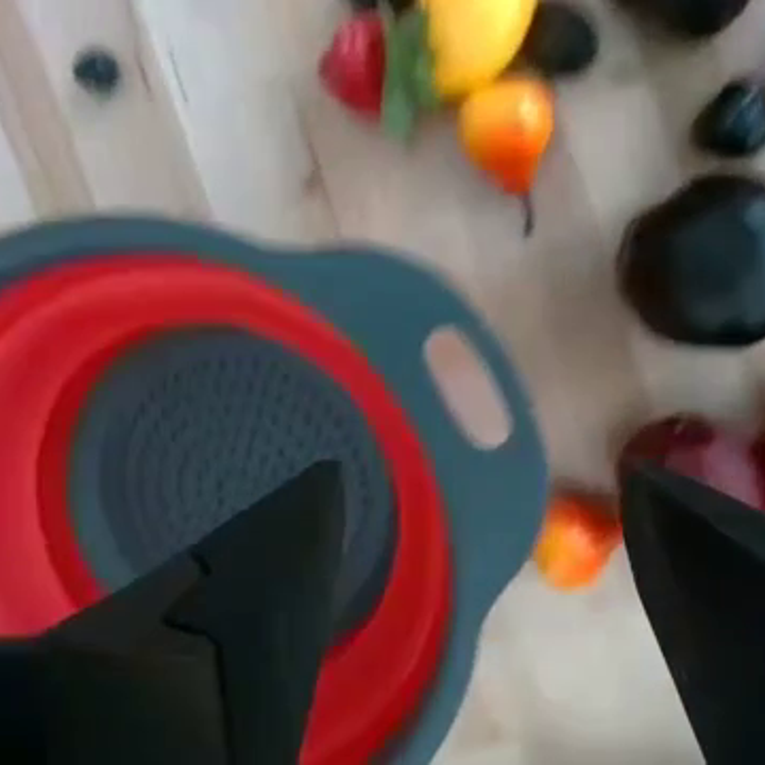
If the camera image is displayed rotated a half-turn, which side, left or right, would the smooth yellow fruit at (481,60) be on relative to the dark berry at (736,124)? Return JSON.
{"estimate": "right"}
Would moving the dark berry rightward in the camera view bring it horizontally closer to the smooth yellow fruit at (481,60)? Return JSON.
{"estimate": "no"}
